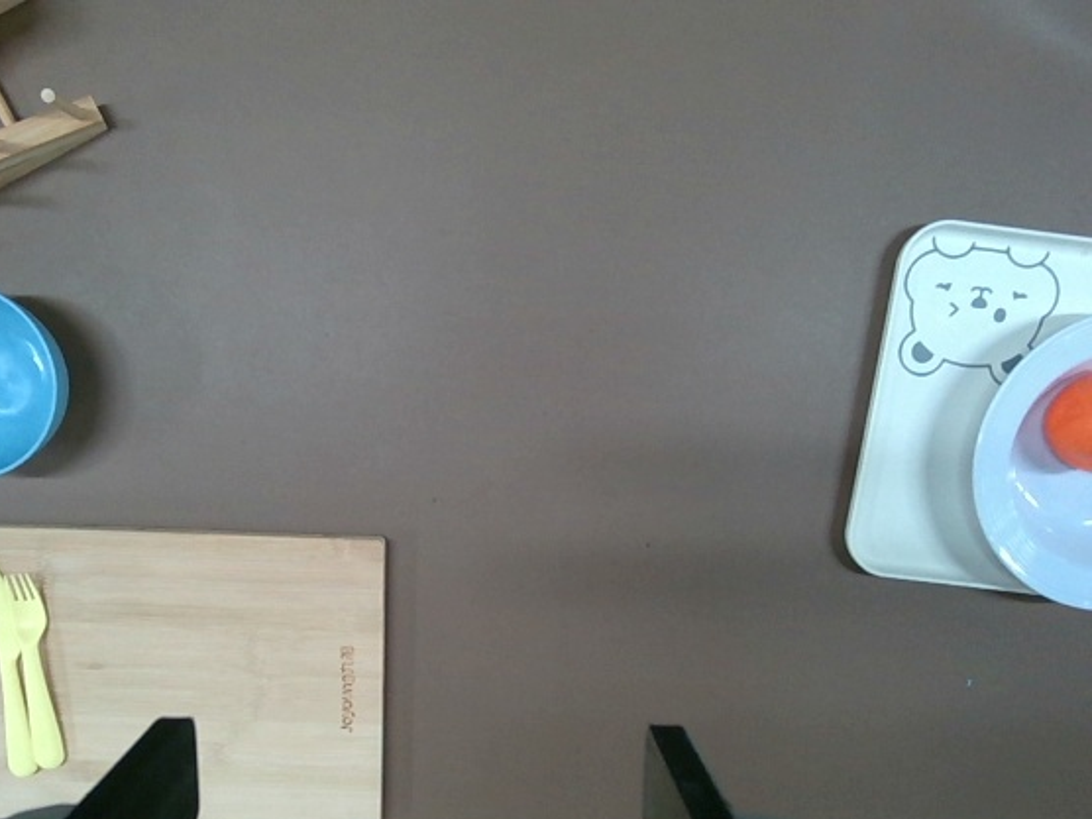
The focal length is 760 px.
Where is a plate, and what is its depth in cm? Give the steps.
Pixel: (1037, 515)
Edge pixels: (1032, 352), (1032, 588)
Size in the image = 588 - 352 = 236 px
Physical size ≈ 18.0 cm
Distance from the camera = focal length × physical size / size in the image = 760 × 18.0 / 236 = 58.0 cm
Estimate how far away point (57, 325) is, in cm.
56.6
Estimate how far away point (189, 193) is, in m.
0.553
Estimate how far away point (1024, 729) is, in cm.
60.6
